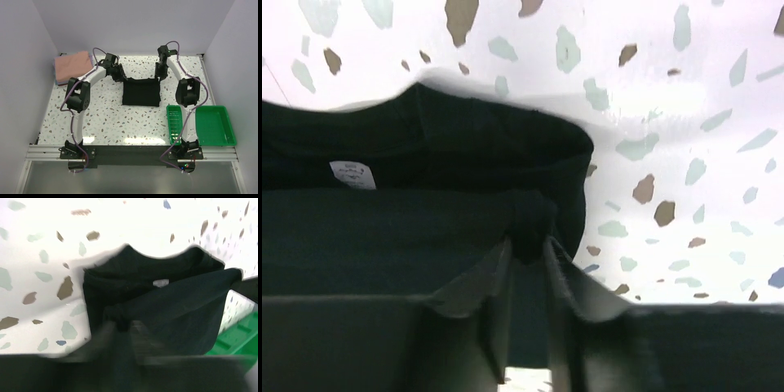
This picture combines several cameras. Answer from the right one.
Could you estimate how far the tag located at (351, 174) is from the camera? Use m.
0.203m.
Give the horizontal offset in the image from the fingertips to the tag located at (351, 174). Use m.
Left 0.112m.
